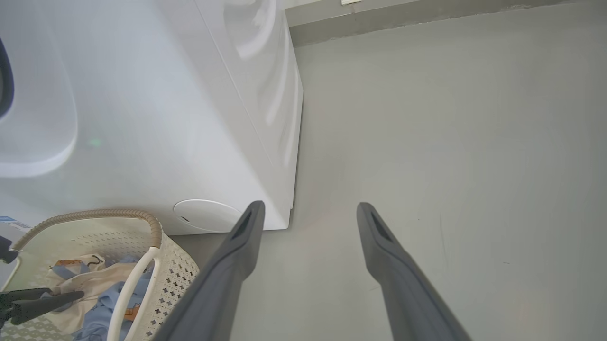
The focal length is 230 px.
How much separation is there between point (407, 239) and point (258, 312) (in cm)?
23.8

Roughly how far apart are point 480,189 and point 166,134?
44.1 centimetres

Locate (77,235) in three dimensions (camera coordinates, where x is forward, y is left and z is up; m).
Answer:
(0.372, 0.374, -0.105)

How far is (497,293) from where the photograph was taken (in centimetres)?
28.0

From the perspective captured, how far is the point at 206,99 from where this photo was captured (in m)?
0.191

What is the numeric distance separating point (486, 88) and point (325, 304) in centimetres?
56.0

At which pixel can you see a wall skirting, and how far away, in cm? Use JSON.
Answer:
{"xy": [426, 14], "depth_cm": 73.9}

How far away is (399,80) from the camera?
60.0cm

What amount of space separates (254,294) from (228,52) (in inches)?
12.61

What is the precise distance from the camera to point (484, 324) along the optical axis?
26.4 cm

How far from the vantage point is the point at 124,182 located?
0.289 meters

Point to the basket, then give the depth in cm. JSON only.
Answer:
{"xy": [95, 215], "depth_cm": 34.5}

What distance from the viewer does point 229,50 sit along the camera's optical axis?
0.739 ft

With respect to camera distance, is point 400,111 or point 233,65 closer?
point 233,65

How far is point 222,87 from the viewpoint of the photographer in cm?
21.1

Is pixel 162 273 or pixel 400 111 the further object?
pixel 400 111

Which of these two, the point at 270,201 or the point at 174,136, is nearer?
the point at 174,136

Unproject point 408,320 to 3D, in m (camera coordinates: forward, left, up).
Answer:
(0.062, -0.028, -0.040)

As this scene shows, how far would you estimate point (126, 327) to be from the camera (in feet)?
0.829

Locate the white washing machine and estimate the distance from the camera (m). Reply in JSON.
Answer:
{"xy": [166, 118], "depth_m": 0.205}
